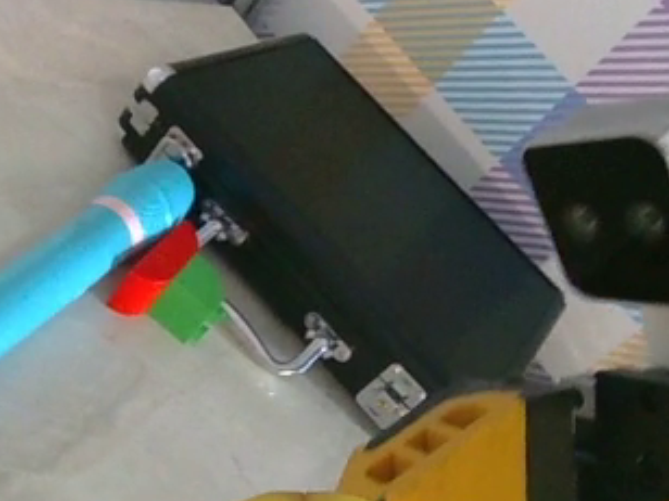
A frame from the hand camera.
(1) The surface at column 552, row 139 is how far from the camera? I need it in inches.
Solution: 7.7 in
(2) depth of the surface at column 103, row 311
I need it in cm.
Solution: 45.8 cm
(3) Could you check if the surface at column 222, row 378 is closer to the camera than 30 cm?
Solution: no
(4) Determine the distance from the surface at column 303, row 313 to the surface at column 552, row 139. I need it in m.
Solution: 0.334 m
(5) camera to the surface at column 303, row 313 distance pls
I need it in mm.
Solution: 517 mm
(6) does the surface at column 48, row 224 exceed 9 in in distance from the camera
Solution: yes
